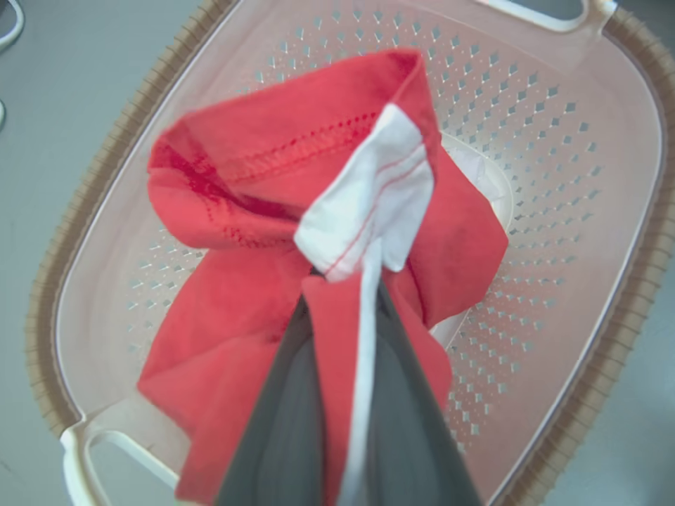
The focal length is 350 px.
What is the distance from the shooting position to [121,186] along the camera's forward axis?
6.94 inches

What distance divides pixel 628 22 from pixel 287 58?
0.572 feet

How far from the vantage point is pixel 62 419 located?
0.16 m

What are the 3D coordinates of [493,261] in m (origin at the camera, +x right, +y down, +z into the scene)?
(0.098, 0.005, 0.211)

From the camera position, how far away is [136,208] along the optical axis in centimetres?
19.0

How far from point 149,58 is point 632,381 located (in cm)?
52.6

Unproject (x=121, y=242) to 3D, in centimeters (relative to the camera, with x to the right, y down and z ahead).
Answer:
(-11.8, -0.6, 19.2)

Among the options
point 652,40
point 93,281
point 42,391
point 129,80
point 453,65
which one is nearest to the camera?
point 652,40

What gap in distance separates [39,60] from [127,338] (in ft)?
1.26

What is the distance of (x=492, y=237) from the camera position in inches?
8.09

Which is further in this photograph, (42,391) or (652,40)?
(42,391)

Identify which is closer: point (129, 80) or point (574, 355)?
point (574, 355)

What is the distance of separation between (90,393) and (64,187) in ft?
0.92

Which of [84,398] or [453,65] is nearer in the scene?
[84,398]

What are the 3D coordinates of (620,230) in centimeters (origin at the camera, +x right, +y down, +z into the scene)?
(12.2, -1.0, 13.9)

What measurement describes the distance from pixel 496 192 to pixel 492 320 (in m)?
0.10

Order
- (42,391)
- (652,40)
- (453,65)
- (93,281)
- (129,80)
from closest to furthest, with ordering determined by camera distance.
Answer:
(652,40), (42,391), (93,281), (453,65), (129,80)

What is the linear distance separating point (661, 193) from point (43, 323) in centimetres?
27.5

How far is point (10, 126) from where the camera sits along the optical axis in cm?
37.5

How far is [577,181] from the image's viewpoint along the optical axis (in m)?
0.18

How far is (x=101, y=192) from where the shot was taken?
171 mm

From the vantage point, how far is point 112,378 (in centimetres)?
18.4

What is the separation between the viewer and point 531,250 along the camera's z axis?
211 mm
